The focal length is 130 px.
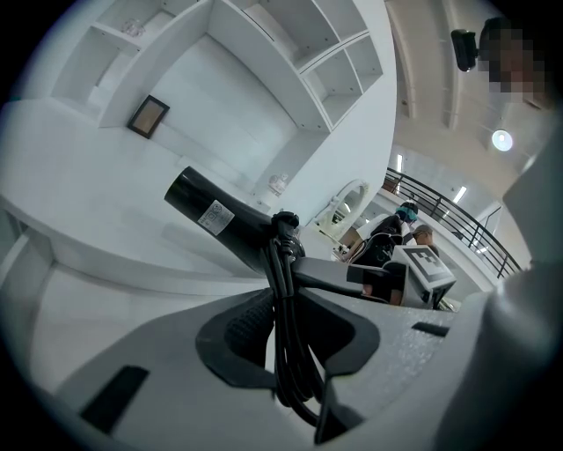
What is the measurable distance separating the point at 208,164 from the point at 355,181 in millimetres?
1366

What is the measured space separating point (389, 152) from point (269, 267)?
7.377ft

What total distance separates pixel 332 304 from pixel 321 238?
0.693 m

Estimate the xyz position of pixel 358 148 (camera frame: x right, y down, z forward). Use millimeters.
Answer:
(712, -711, 1047)

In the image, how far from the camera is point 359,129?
35.99 inches

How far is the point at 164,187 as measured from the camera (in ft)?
0.762

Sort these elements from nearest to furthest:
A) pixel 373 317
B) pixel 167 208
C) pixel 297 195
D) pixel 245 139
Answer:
pixel 373 317
pixel 167 208
pixel 245 139
pixel 297 195

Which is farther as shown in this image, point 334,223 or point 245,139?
point 334,223

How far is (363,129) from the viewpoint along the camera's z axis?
930mm

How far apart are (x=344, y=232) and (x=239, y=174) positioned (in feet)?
5.514

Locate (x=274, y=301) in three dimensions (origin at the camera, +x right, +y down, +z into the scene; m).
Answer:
(-0.007, 0.065, 0.103)

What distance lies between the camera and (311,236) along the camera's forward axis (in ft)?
2.123

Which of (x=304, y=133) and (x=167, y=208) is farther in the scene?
(x=304, y=133)

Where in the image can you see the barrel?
[212,216]

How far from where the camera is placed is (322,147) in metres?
0.554

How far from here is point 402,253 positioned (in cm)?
11.3

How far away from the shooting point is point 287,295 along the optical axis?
0.104 meters

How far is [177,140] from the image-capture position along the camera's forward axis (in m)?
0.424

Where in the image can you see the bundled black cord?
(283, 309)
